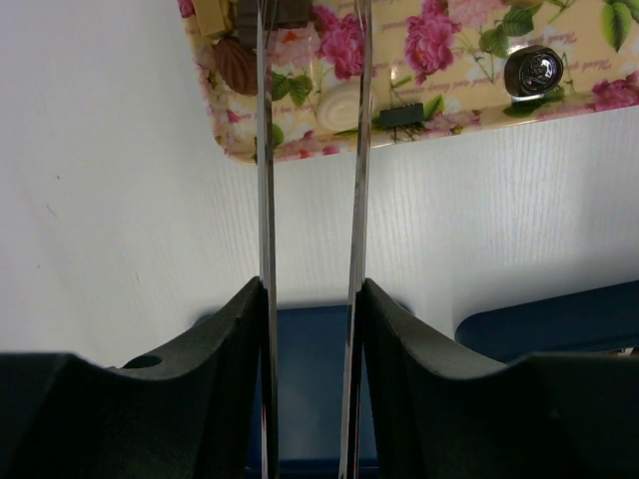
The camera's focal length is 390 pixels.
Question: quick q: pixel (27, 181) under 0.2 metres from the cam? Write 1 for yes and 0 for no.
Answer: 0

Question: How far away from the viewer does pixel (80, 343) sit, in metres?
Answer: 0.345 metres from the camera.

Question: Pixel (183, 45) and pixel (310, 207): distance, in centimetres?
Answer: About 12.9 centimetres.

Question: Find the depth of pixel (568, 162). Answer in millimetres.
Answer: That's 245 millimetres.

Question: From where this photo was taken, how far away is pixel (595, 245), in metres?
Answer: It's 0.264 metres away.

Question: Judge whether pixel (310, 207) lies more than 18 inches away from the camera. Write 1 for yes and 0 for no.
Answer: 0

